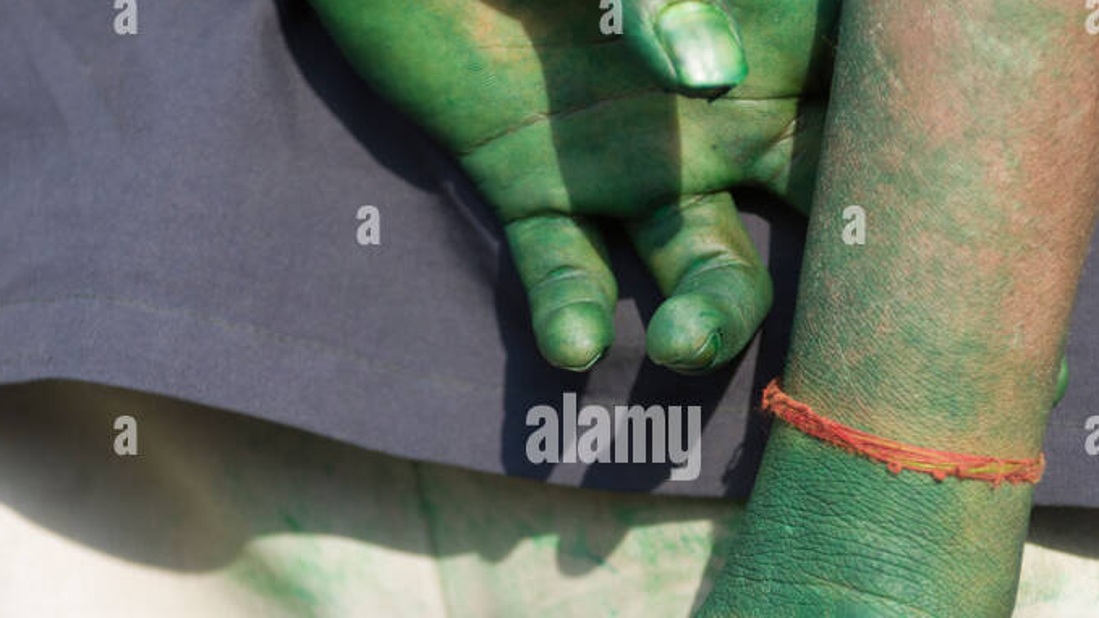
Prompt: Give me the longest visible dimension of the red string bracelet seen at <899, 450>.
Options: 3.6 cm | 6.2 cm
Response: 6.2 cm

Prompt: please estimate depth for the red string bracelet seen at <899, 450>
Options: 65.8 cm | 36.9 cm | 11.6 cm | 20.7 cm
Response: 65.8 cm

